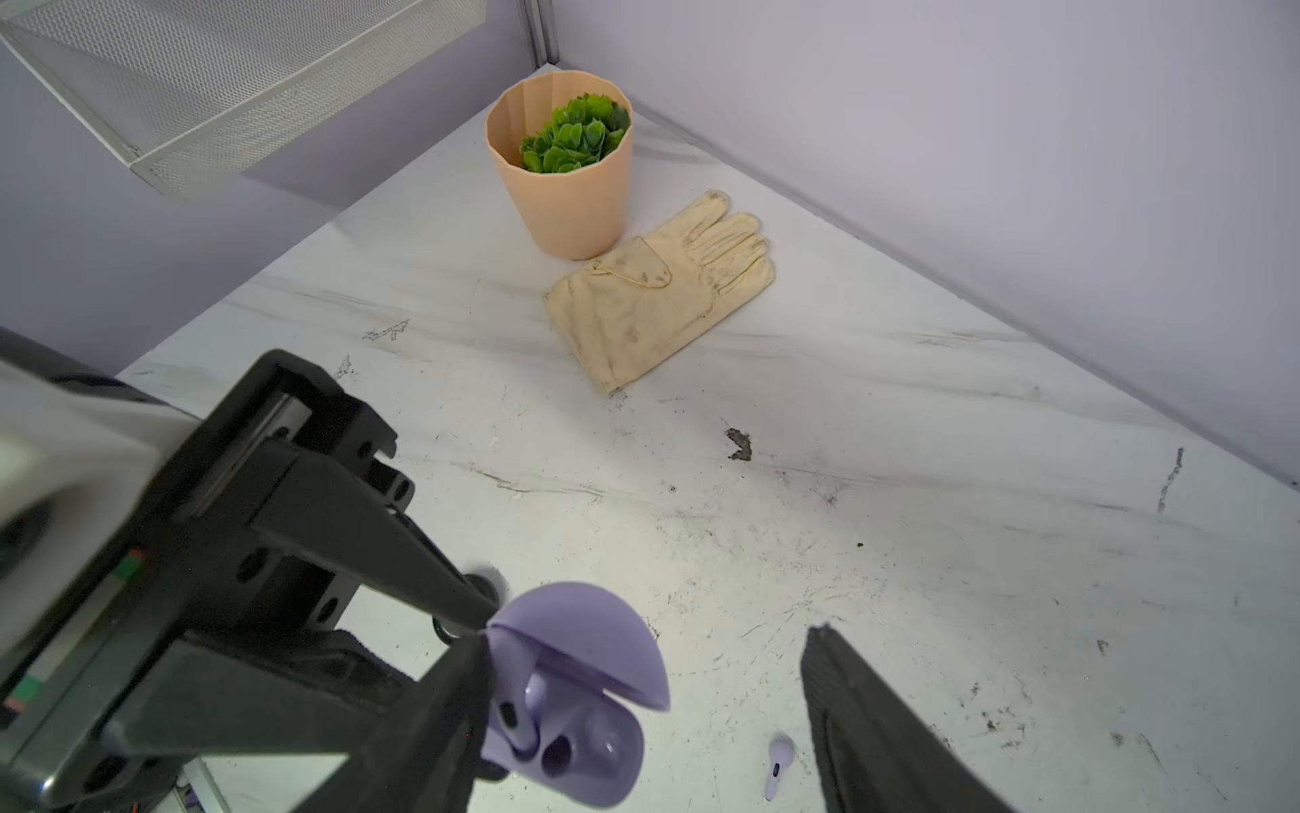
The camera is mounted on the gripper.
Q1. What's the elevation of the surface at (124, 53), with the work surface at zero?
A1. Approximately 188 mm

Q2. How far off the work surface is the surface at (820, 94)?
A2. Approximately 97 mm

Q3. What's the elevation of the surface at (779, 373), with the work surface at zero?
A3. Approximately 0 mm

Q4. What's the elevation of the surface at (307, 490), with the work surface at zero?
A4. Approximately 288 mm

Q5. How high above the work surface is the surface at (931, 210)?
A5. Approximately 44 mm

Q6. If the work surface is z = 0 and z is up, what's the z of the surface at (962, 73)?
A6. Approximately 157 mm

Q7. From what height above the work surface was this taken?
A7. Approximately 397 mm

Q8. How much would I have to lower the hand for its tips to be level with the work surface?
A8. Approximately 290 mm

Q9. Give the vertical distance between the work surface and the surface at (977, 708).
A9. Approximately 0 mm

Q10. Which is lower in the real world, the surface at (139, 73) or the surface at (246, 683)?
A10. The surface at (139, 73)

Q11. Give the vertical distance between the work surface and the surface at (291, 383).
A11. Approximately 286 mm

